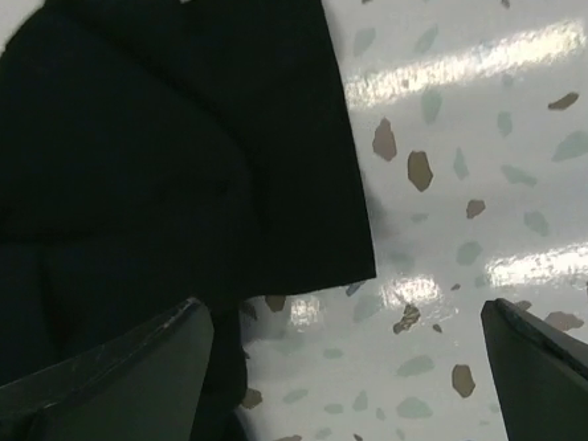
forward reach from the gripper tips to the dark cloth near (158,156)	5.1 inches
the dark cloth lateral offset from the gripper axis	left: 3.9 inches
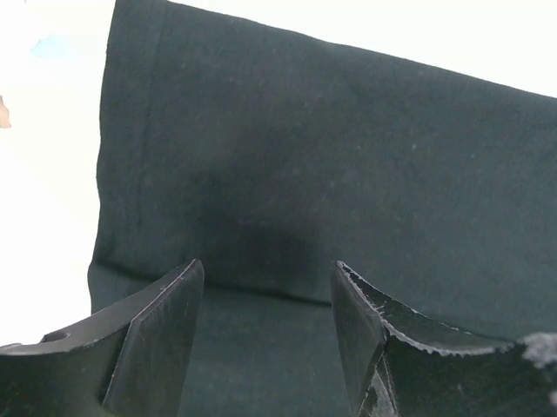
forward reach from the gripper tips to the black cloth near (270,154)	1.9 inches
